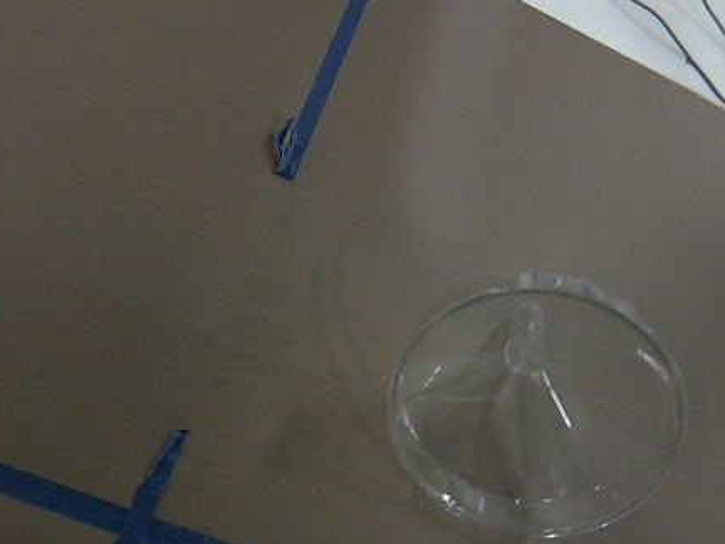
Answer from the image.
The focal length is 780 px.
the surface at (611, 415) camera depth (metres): 0.381
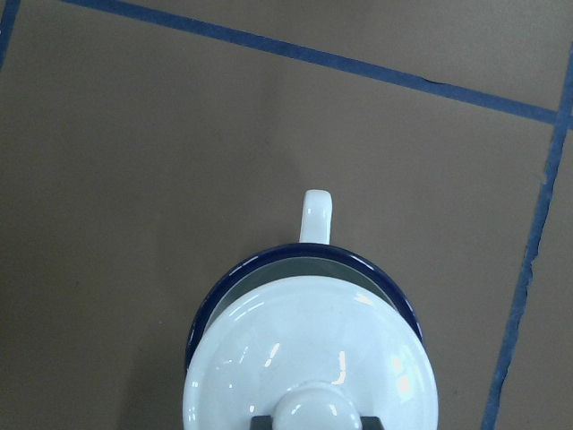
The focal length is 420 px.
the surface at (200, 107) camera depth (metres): 0.293
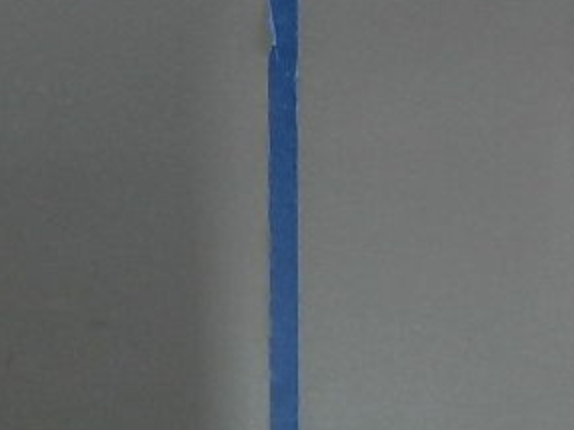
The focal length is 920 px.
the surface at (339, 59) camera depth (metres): 0.317
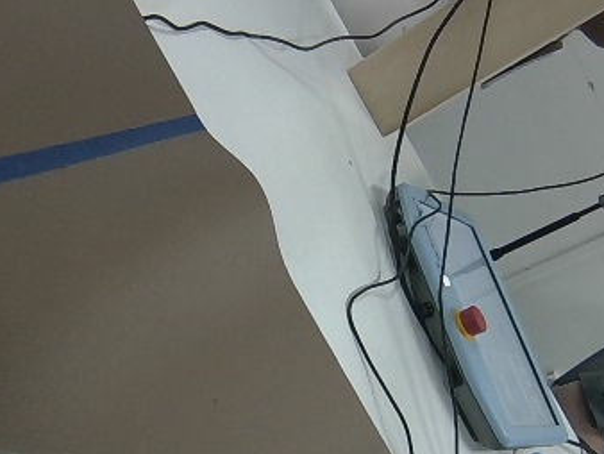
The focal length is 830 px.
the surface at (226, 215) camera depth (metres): 0.418
